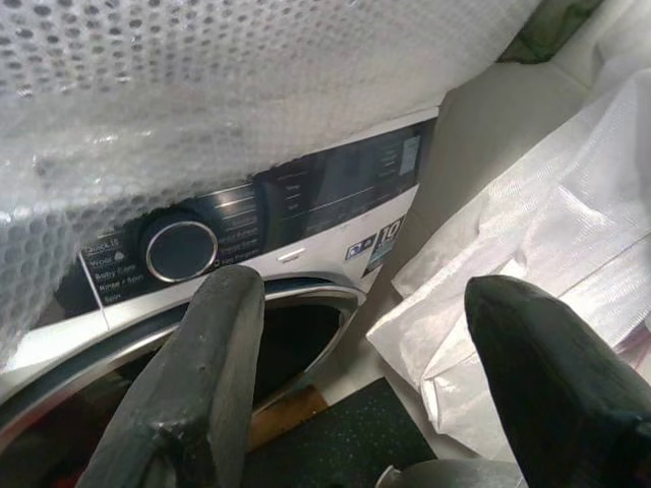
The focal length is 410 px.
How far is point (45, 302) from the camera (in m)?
0.24
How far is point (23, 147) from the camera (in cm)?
17.0
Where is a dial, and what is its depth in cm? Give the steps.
Position in the image: (178, 250)
Edges: (144, 255), (215, 238)
Span in pixels = √((215 - 144)² + (255 - 238)²) = 73 px
Actual span ≈ 4.9 cm
Distance = focal length · actual span / span in pixels = 410 · 4.9 / 73 = 27.5 cm
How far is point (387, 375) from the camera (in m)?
0.82
